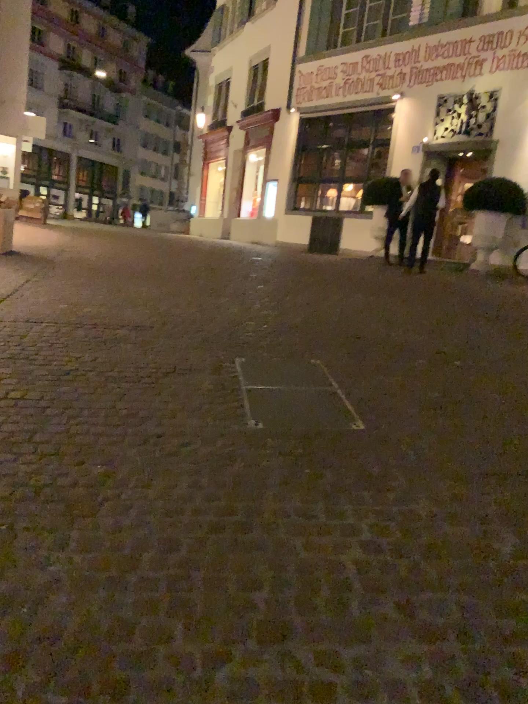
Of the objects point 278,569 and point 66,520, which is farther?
point 66,520

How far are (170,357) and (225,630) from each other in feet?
8.58

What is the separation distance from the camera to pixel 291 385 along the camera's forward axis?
378 centimetres

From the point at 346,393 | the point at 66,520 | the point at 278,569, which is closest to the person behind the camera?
the point at 278,569

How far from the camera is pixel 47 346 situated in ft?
13.9

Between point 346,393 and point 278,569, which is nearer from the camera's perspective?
point 278,569

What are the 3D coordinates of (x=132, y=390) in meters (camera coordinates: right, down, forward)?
(-0.78, 0.28, 3.51)

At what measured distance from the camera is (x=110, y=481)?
2.49 m

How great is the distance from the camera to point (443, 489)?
2594 millimetres

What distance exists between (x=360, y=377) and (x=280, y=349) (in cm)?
77

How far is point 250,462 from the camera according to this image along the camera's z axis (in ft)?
8.99

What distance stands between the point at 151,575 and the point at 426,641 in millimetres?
883

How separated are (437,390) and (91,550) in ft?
8.35

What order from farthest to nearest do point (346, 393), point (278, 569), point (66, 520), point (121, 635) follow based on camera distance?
point (346, 393)
point (66, 520)
point (278, 569)
point (121, 635)

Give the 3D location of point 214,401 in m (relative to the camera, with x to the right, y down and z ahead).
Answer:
(-0.28, 0.33, 3.41)

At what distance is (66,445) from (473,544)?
1.84m

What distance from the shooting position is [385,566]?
2.04 m

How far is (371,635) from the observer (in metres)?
1.73

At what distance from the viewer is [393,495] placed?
2523mm

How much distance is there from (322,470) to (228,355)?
5.81ft

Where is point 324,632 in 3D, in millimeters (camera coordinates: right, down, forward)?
(181, 848, 1723)

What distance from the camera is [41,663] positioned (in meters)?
1.57
